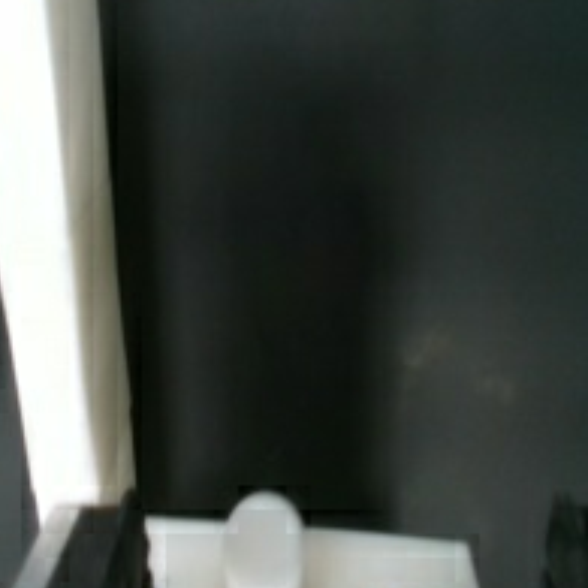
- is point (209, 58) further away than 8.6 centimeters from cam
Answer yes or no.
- Yes
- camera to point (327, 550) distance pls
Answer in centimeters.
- 12.7 centimeters
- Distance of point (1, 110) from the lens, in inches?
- 5.0 inches
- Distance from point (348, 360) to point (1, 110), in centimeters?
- 11.5 centimeters
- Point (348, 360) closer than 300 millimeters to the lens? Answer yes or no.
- Yes
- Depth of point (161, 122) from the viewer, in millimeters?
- 156 millimeters
